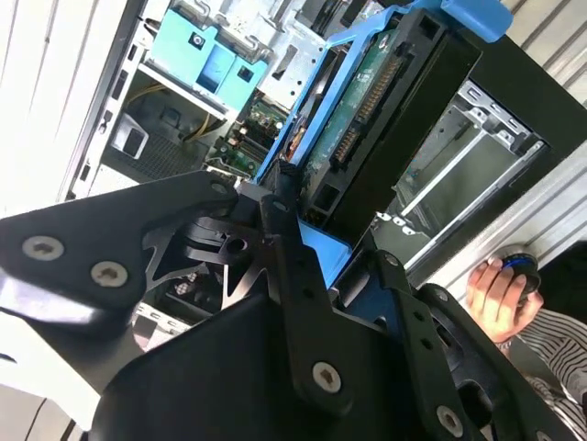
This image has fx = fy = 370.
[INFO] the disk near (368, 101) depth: 120 mm.
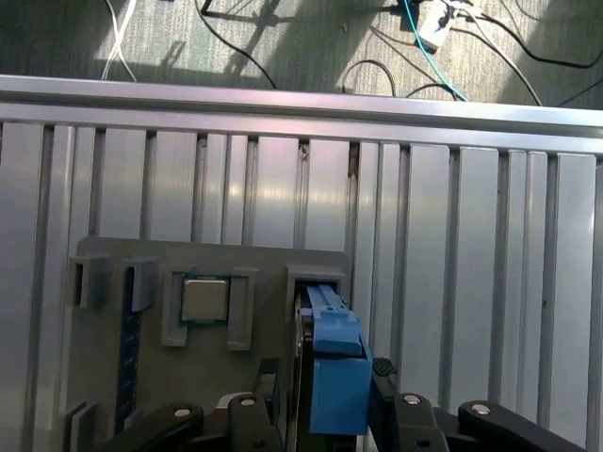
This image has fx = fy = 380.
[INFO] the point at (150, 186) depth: 295 mm.
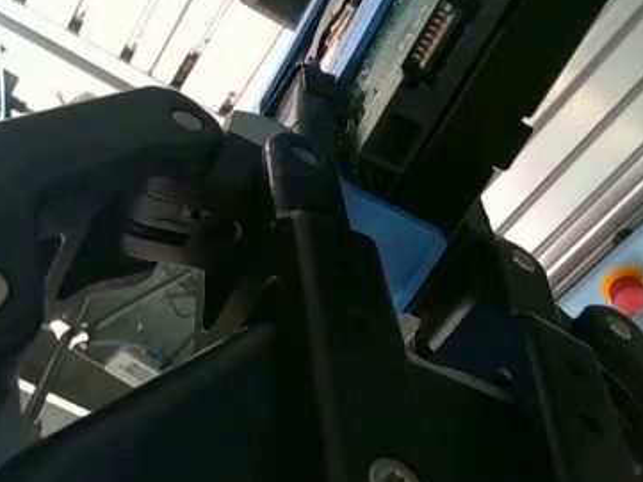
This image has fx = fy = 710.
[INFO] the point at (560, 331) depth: 103 mm.
